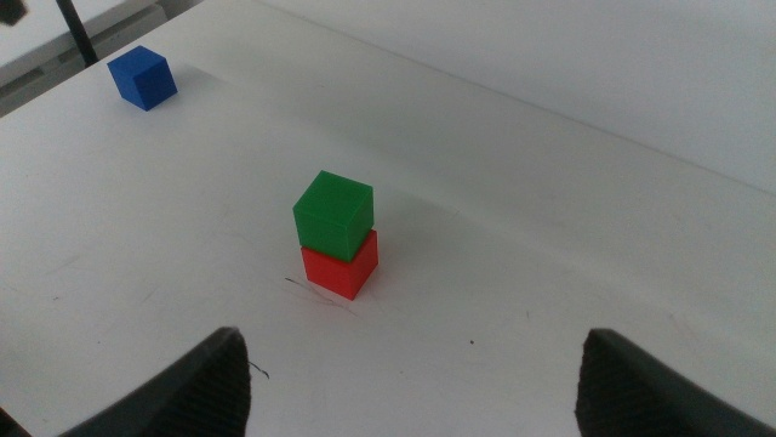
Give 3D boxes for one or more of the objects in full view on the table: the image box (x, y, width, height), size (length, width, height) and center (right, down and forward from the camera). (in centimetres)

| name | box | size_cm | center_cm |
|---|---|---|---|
| red cube | [302, 229, 76, 71] | [6.8, 3.5, 5.0] | [-4.0, 5.0, 50.5] |

